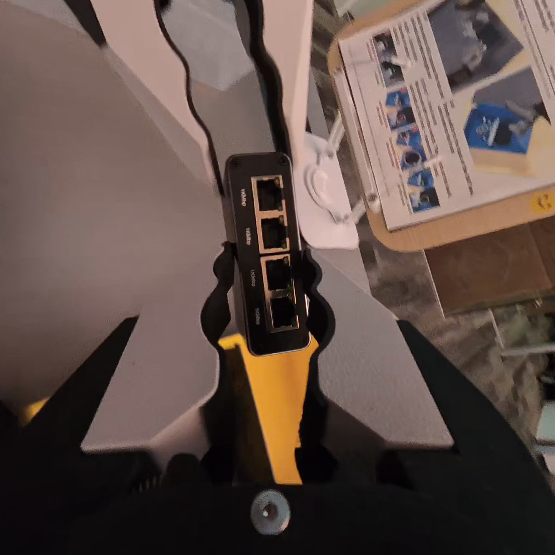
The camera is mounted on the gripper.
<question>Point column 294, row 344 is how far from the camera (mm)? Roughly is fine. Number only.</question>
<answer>141</answer>
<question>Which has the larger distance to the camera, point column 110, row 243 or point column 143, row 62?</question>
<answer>point column 110, row 243</answer>
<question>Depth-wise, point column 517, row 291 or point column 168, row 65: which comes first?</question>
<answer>point column 168, row 65</answer>
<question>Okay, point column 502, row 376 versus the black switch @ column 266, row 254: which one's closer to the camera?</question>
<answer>black switch @ column 266, row 254</answer>
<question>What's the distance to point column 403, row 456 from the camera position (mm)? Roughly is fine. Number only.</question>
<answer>62</answer>
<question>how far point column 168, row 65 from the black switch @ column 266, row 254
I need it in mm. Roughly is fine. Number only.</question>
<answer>75</answer>
